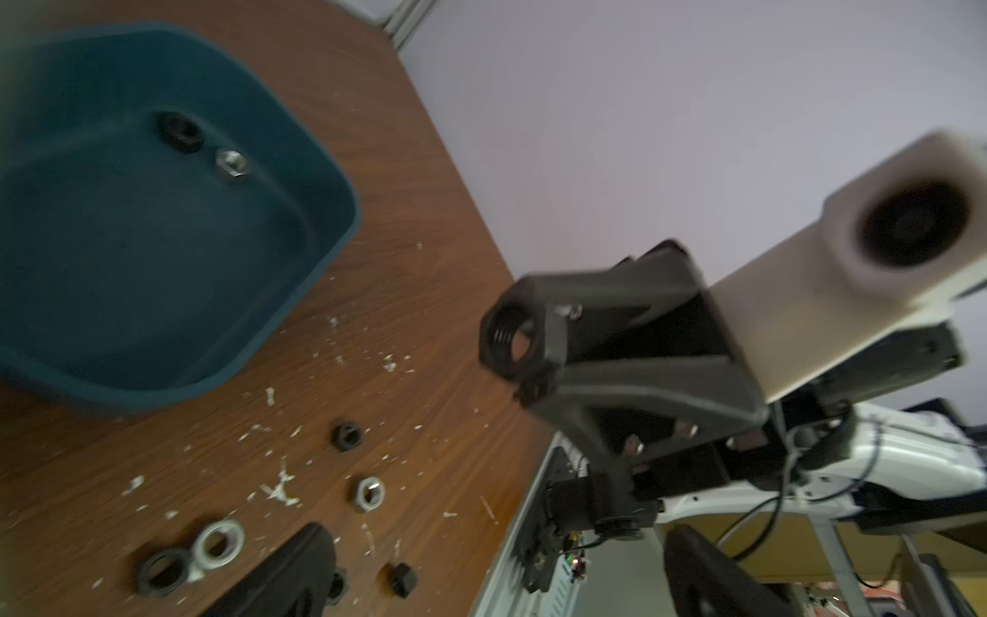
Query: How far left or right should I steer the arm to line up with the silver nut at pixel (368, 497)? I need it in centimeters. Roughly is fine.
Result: left by 10
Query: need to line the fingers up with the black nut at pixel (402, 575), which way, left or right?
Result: left
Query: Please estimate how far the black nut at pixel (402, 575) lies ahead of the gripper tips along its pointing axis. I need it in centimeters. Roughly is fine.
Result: 10
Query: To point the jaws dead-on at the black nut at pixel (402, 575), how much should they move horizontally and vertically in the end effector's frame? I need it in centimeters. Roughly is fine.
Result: left by 7, then down by 19
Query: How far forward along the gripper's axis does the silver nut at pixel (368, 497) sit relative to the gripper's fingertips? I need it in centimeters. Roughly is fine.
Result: 14
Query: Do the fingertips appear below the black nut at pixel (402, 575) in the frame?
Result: no
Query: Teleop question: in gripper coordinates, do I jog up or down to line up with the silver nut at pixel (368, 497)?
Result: down
